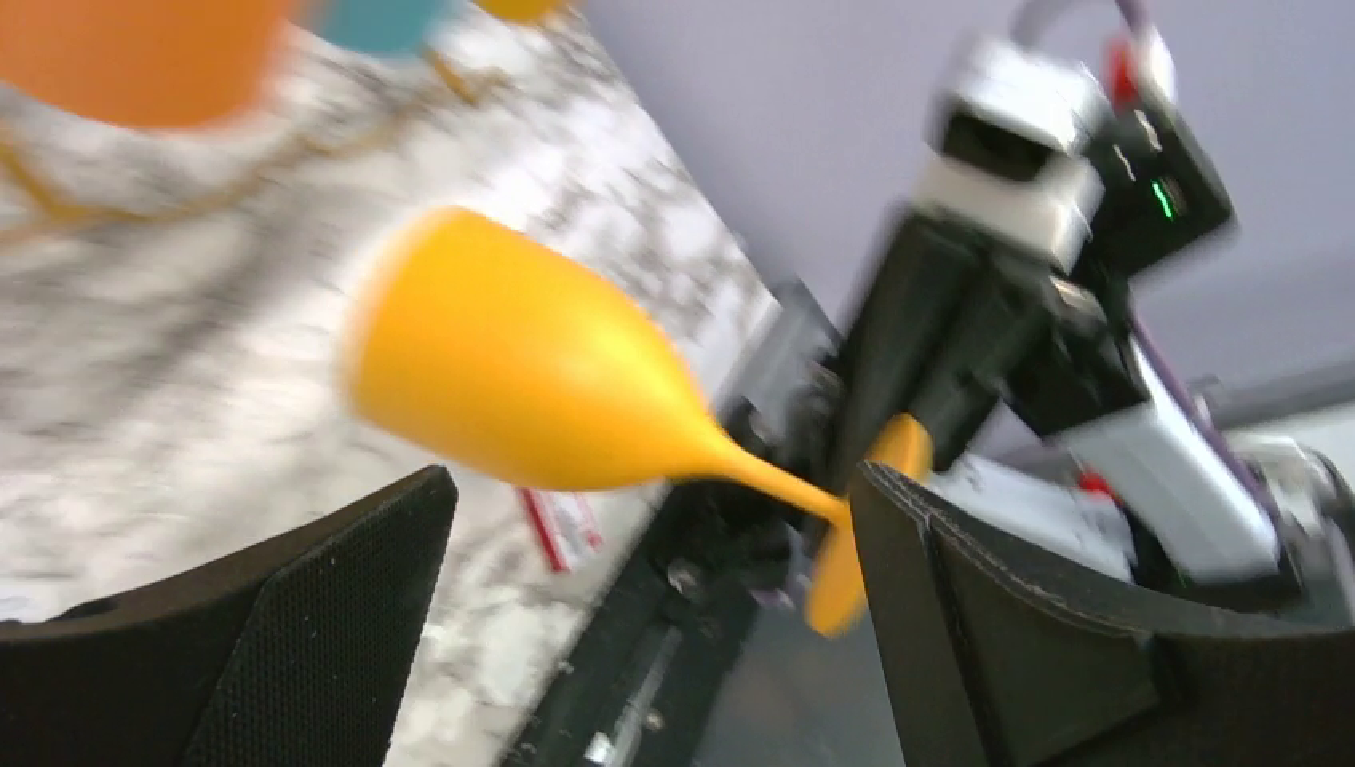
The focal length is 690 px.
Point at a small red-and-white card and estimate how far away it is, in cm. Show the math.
Pixel: (561, 518)
Opposite edges: (537, 533), (590, 510)
Size in pixels = sqrt((590 - 537)**2 + (533 - 510)**2) = 58 px
Actual size ~ 3.8 cm
Distance from the camera = focal length * actual size / size in pixels = 690 * 3.8 / 58 = 45.2 cm
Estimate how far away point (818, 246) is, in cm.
74.4
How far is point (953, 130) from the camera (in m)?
0.233
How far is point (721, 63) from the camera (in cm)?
66.1
